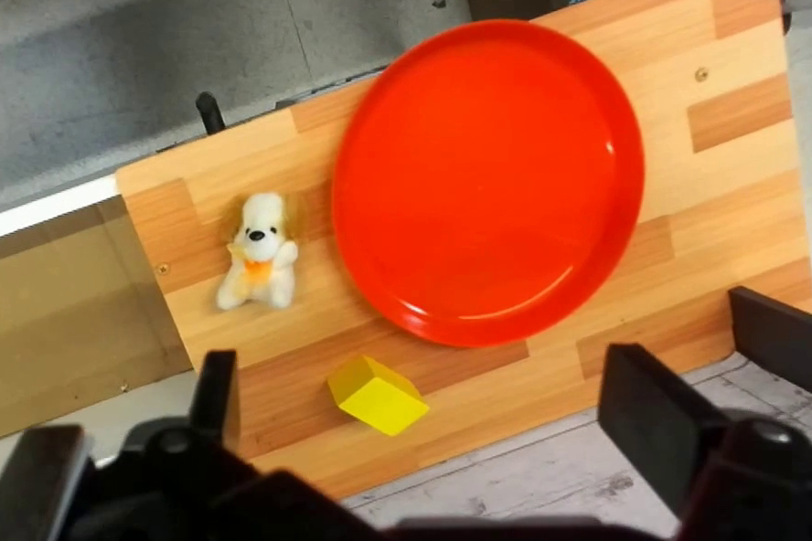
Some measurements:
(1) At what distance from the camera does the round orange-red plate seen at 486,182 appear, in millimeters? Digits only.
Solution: 388
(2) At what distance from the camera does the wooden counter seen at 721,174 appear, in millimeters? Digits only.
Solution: 396
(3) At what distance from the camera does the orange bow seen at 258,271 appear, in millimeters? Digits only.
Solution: 368
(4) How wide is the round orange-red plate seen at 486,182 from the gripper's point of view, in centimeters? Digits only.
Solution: 16.9
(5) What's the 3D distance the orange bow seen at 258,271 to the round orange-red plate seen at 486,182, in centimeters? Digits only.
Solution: 14.2
